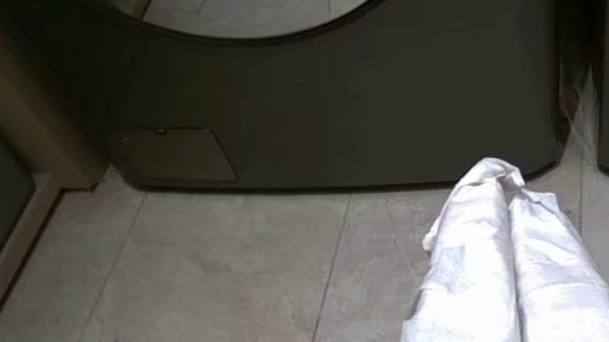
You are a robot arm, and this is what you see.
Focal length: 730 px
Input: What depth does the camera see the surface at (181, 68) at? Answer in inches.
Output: 40.3
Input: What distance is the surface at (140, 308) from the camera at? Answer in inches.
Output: 44.5
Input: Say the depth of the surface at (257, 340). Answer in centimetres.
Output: 103.1
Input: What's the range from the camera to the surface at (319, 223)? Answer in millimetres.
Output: 1140
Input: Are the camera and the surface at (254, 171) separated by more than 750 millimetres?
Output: yes
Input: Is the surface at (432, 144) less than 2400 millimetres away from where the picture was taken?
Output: yes
